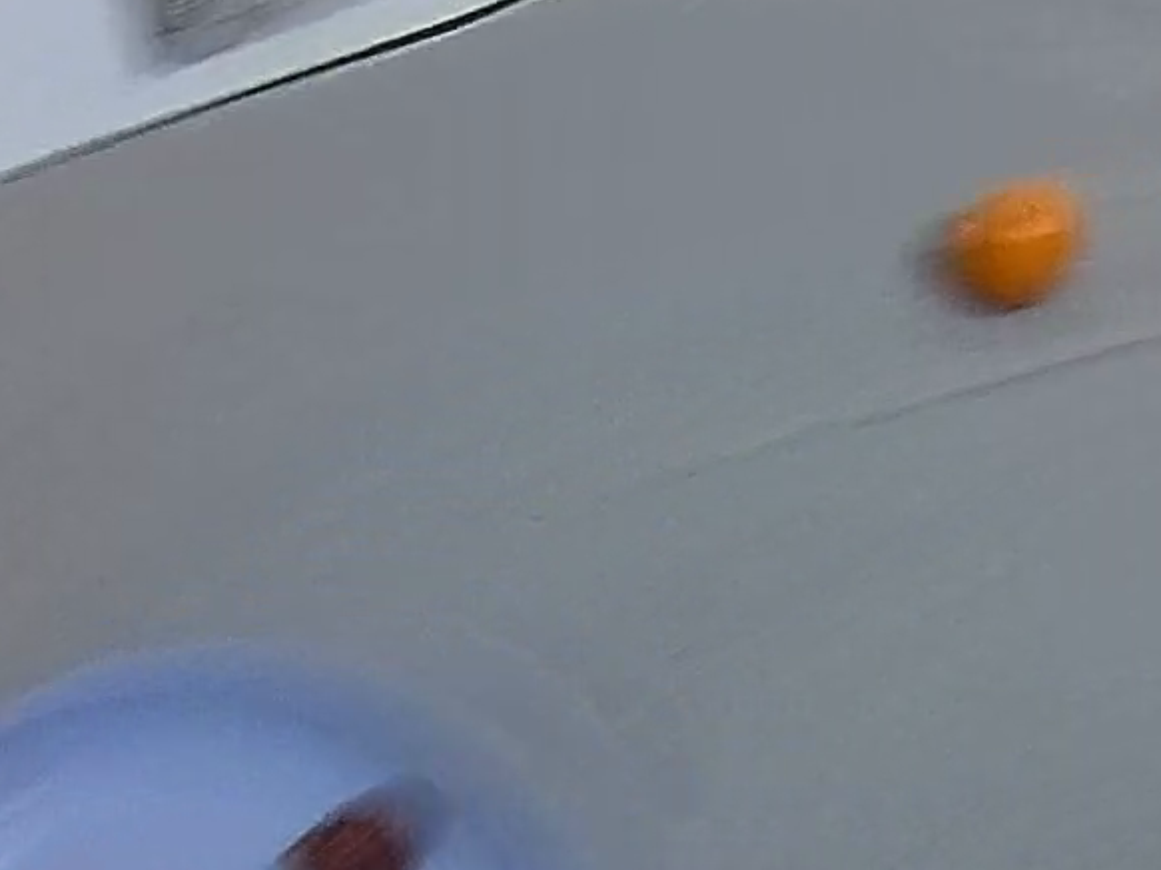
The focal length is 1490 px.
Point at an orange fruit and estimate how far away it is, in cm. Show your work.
Pixel: (1020, 238)
Endpoints: (955, 276), (1082, 213)
Span in the image = sqrt((1082 - 955)^2 + (276 - 213)^2) = 142 px
Physical span: about 4.2 cm
Distance = focal length * physical span / span in the image = 1490 * 4.2 / 142 = 44.1 cm
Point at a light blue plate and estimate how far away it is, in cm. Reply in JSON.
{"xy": [122, 815], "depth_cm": 32.3}
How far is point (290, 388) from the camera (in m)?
0.403
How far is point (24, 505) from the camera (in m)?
0.378
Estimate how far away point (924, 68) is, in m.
0.479
